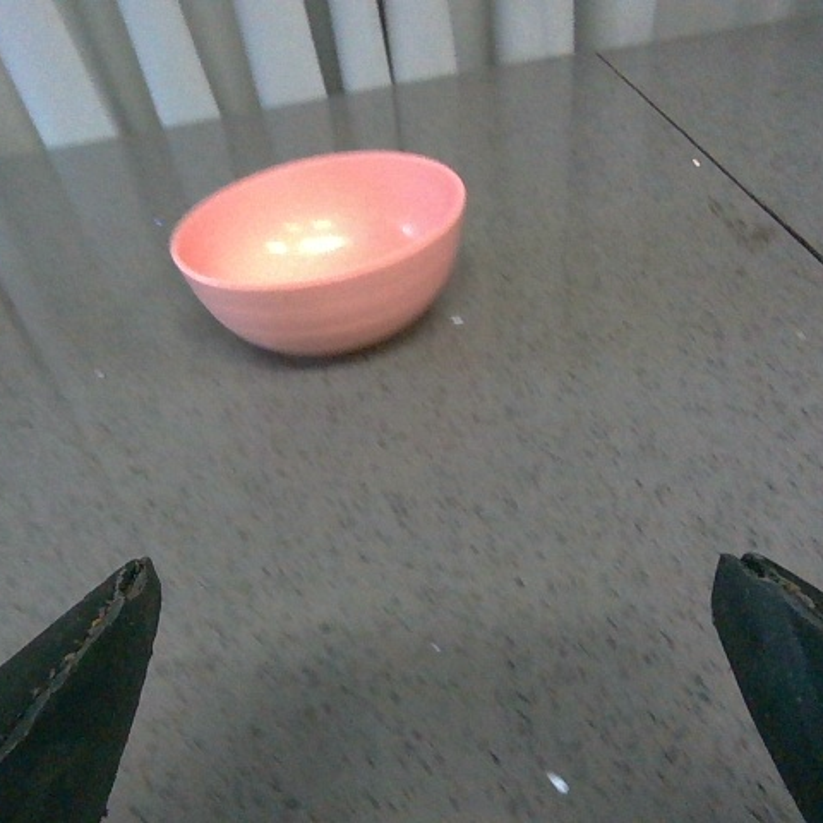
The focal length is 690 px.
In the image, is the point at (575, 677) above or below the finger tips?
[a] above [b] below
b
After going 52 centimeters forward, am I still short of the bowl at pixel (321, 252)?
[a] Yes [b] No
b
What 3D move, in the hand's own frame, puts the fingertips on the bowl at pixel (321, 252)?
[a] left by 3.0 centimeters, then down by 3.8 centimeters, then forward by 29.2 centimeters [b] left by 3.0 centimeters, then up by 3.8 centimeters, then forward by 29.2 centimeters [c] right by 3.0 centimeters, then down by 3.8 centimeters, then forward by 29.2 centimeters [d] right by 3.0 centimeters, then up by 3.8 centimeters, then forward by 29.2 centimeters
a
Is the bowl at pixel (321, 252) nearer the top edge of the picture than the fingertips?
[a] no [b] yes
b
